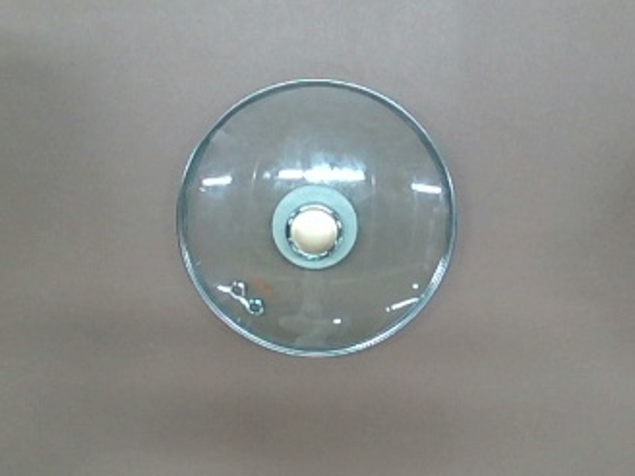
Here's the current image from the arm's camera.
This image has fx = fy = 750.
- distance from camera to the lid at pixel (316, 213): 61.2 cm
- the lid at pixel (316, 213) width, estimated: 24.0 cm
